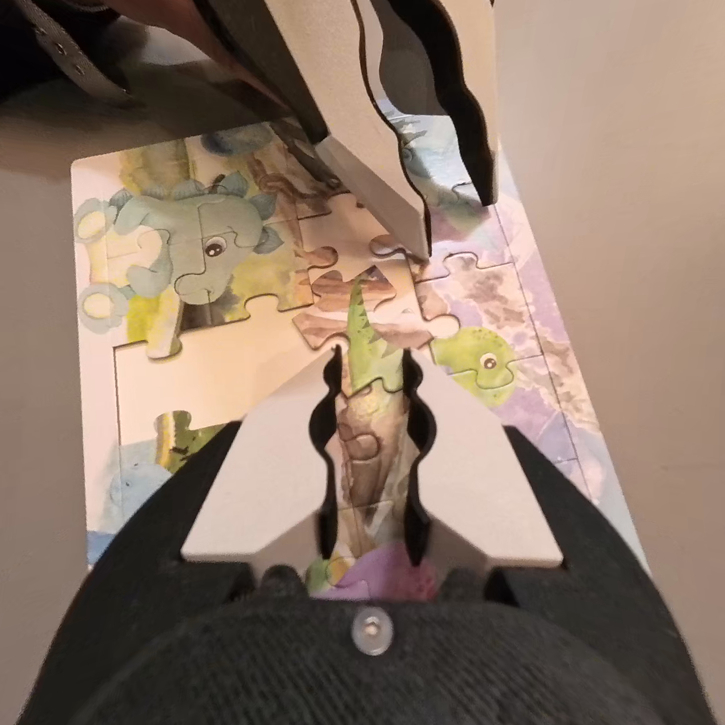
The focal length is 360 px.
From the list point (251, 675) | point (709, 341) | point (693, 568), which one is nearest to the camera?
point (251, 675)

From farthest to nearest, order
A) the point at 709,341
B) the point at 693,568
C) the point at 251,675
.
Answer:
the point at 709,341, the point at 693,568, the point at 251,675

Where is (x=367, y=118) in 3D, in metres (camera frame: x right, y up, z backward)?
(0.002, 0.082, -0.127)

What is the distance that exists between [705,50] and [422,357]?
0.237m

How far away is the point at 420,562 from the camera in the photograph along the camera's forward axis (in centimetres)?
13.5

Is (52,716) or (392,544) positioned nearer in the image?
(52,716)

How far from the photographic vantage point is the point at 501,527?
0.065 m

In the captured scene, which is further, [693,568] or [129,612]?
[693,568]

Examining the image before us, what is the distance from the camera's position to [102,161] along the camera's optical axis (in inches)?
7.77

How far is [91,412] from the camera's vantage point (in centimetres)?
16.2

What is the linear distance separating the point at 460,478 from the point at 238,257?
0.150m

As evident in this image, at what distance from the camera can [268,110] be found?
199mm

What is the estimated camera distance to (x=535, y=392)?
151mm

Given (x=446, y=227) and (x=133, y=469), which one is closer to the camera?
(x=133, y=469)

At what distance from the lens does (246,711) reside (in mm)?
41

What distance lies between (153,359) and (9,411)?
0.067 metres

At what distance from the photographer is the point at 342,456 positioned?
5.87 inches

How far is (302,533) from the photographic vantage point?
0.218ft

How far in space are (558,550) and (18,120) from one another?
310 millimetres

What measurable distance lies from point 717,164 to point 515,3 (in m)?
0.139

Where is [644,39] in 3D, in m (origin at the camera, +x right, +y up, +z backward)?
(0.151, 0.171, -0.196)

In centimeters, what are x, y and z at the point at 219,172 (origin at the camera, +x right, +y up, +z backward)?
(-7.1, 9.5, -19.1)

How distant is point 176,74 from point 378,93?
112 millimetres
